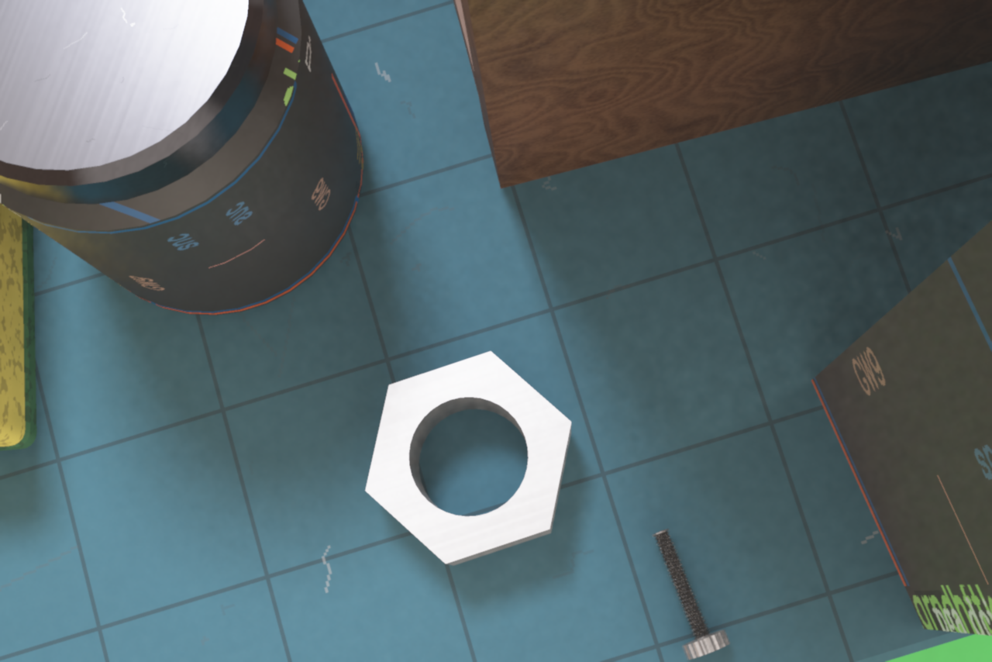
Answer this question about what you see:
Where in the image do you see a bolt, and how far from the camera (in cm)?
(688, 601), 30.5 cm

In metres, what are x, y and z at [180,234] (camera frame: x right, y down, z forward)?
(-0.055, -0.017, 0.257)

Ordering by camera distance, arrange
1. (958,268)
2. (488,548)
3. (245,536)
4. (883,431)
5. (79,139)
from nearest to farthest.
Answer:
(958,268)
(79,139)
(883,431)
(488,548)
(245,536)

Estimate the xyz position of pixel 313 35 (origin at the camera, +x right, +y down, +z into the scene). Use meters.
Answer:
(-0.033, -0.054, 0.267)

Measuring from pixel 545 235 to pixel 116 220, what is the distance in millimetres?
111

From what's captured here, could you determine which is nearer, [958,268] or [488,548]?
[958,268]

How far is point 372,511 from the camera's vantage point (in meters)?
0.318

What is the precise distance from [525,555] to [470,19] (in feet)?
0.419

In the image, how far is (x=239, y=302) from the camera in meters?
0.313

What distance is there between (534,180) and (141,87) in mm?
119

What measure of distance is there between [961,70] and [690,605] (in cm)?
13.5

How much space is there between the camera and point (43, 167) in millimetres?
228

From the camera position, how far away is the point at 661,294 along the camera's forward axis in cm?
32.3

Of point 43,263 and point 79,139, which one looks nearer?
point 79,139

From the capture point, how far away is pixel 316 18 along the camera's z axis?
339 mm

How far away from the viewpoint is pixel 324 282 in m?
0.328

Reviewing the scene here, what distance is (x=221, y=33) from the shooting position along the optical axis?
0.230 m

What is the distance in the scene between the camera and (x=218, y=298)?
1.004 feet
